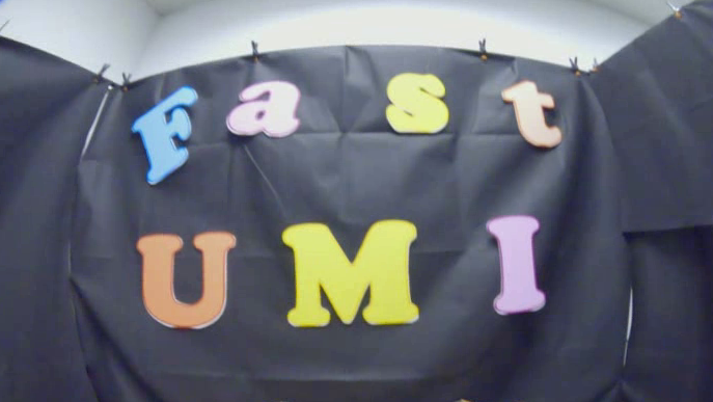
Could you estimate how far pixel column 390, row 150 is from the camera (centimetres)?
Approximately 95.9 centimetres.
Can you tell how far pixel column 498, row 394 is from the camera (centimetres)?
Approximately 74.4 centimetres.
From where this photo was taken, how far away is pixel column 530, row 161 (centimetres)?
Approximately 94.2 centimetres.
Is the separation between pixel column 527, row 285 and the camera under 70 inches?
Yes.
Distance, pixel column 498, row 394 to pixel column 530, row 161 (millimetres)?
Approximately 817 millimetres.
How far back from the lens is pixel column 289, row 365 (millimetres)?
Approximately 776 millimetres.
